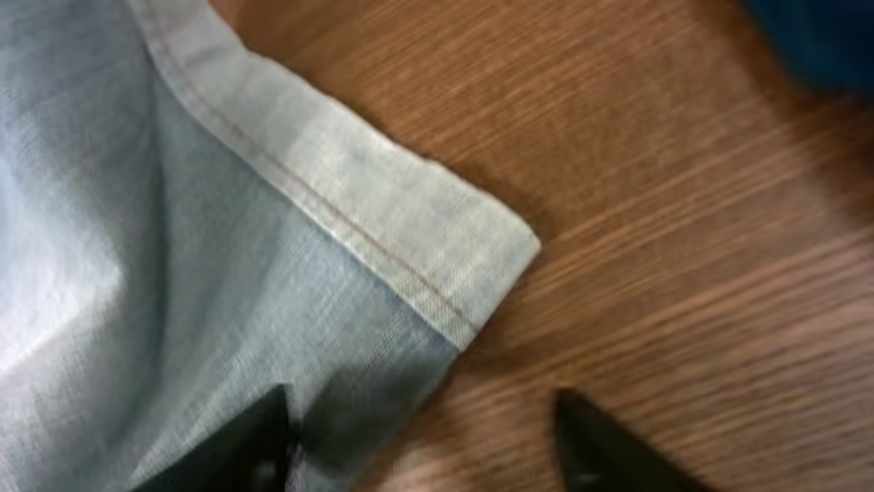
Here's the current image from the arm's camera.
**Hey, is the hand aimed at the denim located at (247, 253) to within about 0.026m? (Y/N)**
N

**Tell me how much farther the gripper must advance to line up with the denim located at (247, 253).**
Around 0.050m

